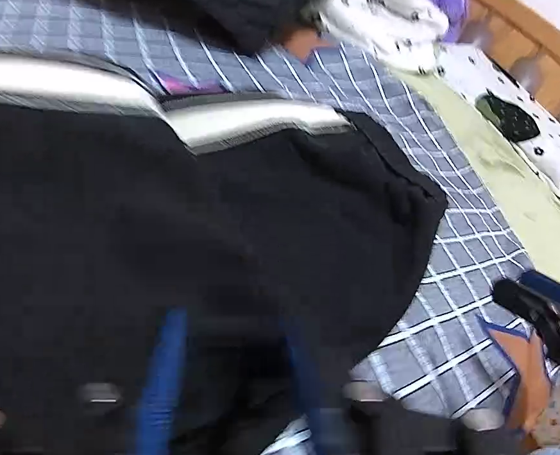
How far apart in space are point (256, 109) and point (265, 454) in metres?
0.263

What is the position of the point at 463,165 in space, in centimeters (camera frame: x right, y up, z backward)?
(28.0, 9.0, -54.9)

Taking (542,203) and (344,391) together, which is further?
(542,203)

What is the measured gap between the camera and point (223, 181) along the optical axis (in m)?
0.276

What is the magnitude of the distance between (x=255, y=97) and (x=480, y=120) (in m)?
0.798

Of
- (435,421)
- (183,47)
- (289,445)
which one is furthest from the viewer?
(183,47)

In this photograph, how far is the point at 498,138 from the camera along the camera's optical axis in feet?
2.871

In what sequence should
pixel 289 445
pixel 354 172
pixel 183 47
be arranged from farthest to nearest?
pixel 183 47, pixel 354 172, pixel 289 445

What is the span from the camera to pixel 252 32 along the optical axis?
47.7cm

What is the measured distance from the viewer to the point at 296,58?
1.864 ft

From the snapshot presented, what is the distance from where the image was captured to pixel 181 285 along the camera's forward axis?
0.178 meters

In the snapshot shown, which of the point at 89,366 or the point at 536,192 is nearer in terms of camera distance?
the point at 89,366

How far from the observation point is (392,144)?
14.60 inches

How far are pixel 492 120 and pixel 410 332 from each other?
0.899 m

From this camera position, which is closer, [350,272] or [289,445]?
[289,445]

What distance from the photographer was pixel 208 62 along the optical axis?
443 millimetres

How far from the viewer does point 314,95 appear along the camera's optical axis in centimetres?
50.4

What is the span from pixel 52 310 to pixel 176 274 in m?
0.061

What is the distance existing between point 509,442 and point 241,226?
0.698 ft

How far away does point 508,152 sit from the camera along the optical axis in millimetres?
830

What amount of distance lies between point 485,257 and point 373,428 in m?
0.409

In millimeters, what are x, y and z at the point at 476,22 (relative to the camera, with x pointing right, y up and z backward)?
(780, 767, -1237)

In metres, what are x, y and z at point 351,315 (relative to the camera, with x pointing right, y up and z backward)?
(0.047, -0.057, -0.253)
